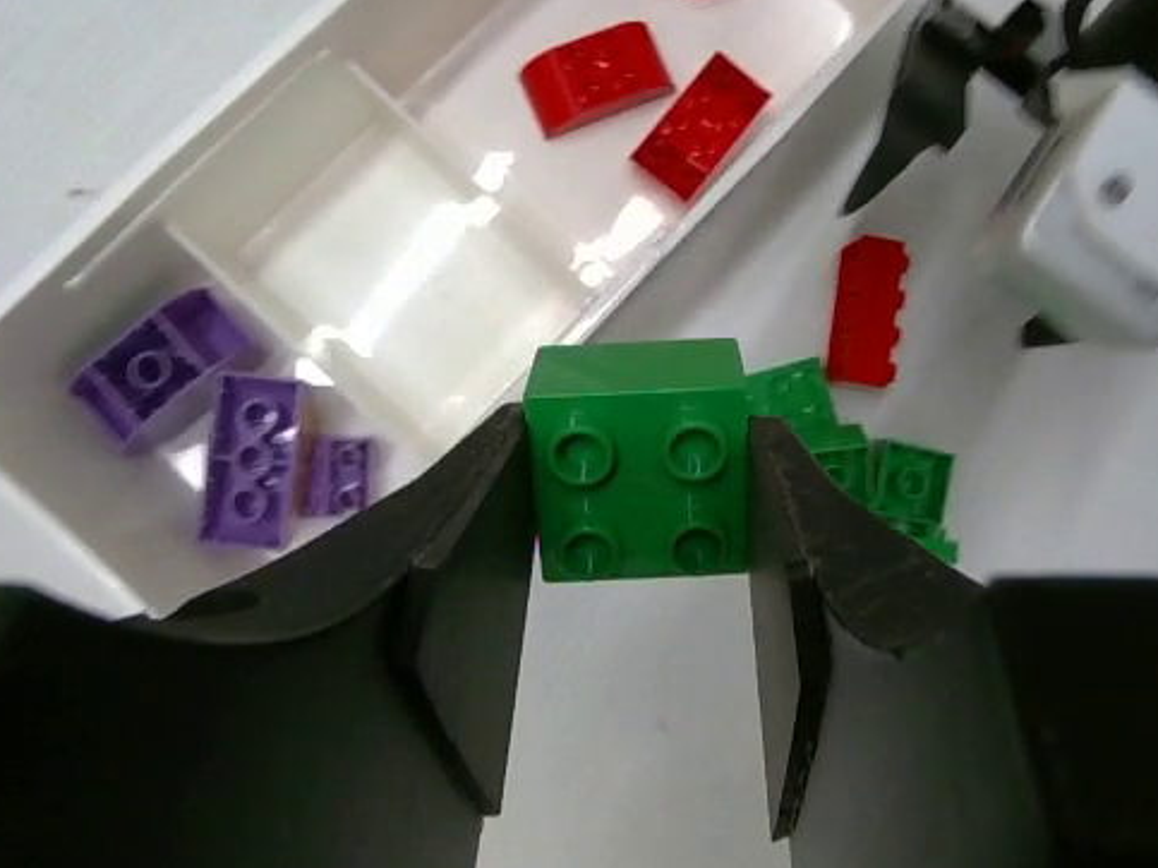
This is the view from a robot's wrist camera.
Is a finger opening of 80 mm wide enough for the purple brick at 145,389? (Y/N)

Y

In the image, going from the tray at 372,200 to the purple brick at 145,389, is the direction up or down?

down

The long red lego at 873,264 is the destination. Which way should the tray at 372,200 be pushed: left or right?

right

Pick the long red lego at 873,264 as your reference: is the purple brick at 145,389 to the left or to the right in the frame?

left

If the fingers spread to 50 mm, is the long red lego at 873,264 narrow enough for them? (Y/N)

Y

